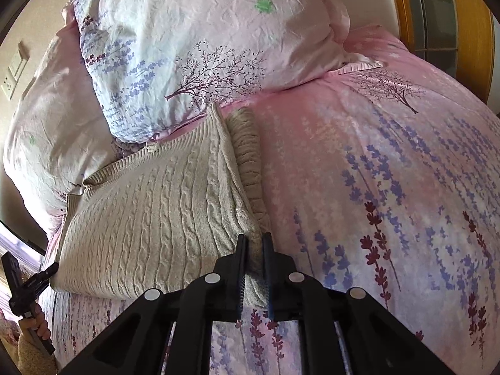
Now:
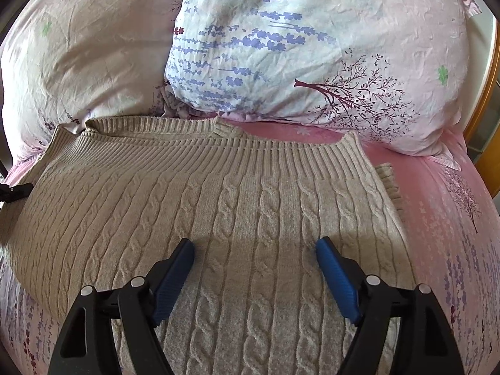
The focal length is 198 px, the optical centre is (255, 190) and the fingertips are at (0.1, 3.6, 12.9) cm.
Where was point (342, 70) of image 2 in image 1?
[183, 71]
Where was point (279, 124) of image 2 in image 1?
[188, 124]
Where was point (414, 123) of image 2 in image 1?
[265, 60]
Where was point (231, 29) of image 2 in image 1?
[121, 91]
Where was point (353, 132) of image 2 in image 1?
[212, 103]
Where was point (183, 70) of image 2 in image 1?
[116, 127]
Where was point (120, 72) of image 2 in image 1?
[87, 144]
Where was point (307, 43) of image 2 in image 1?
[156, 72]
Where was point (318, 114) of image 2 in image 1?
[195, 105]
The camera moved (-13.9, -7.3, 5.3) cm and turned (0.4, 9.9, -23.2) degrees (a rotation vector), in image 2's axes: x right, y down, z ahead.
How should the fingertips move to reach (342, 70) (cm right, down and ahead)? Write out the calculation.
Same point in image 1: (183, 71)
Lens distortion: too large to triangulate
Estimated depth ≈ 14.4 cm
Right of the camera ≈ 8.0 cm
Down from the camera ≈ -11.0 cm
From the fingertips = (right, down, depth) - fingertips = (8.0, -11.0, 14.4) - (0.1, 3.6, 12.9) = (7.9, -14.6, 1.5) cm
Between the fingers? no
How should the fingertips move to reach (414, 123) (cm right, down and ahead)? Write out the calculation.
Same point in image 1: (265, 60)
Lens distortion: too large to triangulate
Estimated depth ≈ 15.8 cm
Right of the camera ≈ 17.8 cm
Down from the camera ≈ -7.5 cm
From the fingertips = (right, down, depth) - fingertips = (17.8, -7.5, 15.8) - (0.1, 3.6, 12.9) = (17.7, -11.1, 2.9) cm
Between the fingers? no
